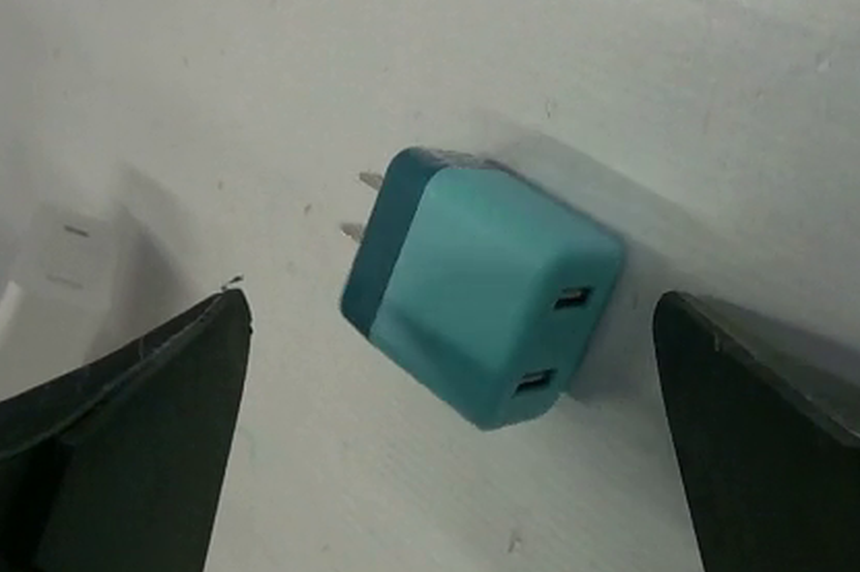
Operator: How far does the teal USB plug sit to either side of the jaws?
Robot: Right by 0.2 inches
